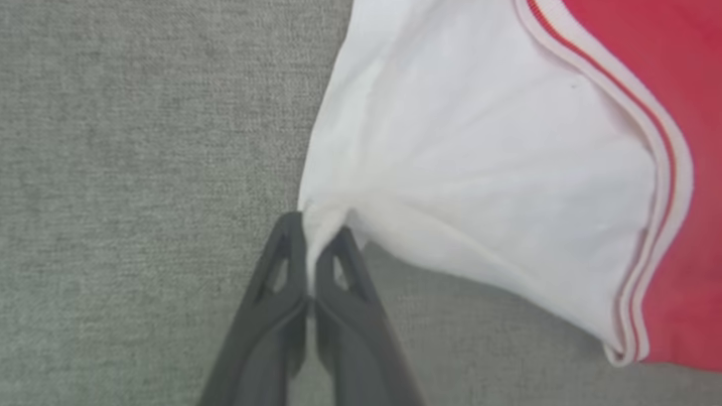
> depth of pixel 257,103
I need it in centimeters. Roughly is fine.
About 14 cm
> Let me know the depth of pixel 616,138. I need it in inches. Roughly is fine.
About 6 in
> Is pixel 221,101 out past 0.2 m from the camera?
No
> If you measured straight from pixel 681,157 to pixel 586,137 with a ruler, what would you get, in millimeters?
About 34 mm
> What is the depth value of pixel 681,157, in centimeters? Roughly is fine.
About 16 cm
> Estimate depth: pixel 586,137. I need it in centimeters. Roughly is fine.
About 16 cm
